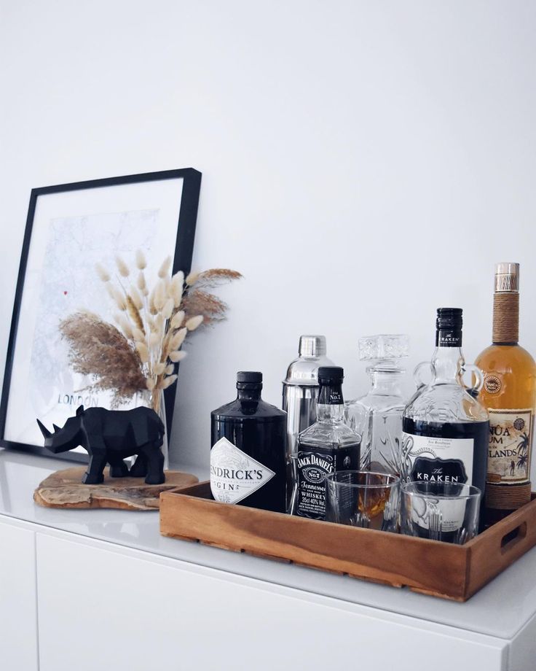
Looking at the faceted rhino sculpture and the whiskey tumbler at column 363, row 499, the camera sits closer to the whiskey tumbler.
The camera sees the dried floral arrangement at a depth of 1.56 m.
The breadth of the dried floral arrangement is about 0.28 m.
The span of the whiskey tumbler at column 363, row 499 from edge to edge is 0.08 m.
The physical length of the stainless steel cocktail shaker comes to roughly 0.25 m.
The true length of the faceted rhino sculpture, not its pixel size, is 0.18 m.
